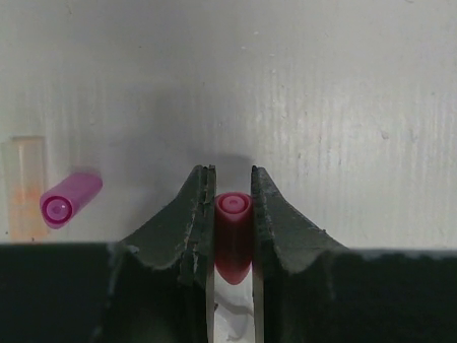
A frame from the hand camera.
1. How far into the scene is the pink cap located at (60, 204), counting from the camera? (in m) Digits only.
0.125
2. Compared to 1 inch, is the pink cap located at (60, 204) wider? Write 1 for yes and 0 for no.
0
